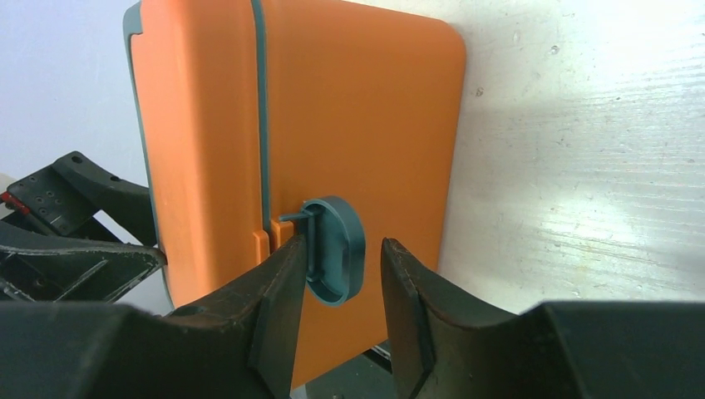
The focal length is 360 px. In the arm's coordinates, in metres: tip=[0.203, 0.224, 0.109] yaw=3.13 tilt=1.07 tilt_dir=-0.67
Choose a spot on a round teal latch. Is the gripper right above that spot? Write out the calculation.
Round teal latch: pixel (329, 224)
Where the gripper would land: (343, 242)
Offset right in the picture ~ -0.009 m
Offset up in the picture ~ 0.006 m
Picture right, in the arm's axes = (cos(yaw), sin(yaw)) = (cos(3.13), sin(3.13)) = (-1.000, 0.012)
Picture up, in the arm's axes = (-sin(yaw), cos(yaw)) = (-0.012, -1.000)
Move = offset right * picture right + offset up * picture up = -0.009 * (-1.000, 0.012) + 0.006 * (-0.012, -1.000) = (0.009, -0.006) m
Goal = tip + move = (0.203, 0.224) + (0.009, -0.006) = (0.212, 0.218) m
Distance to move = sqrt(0.009**2 + (-0.006)**2) = 0.011 m
Lined up (within 0.02 m)? 0.011 < 0.02, so yes
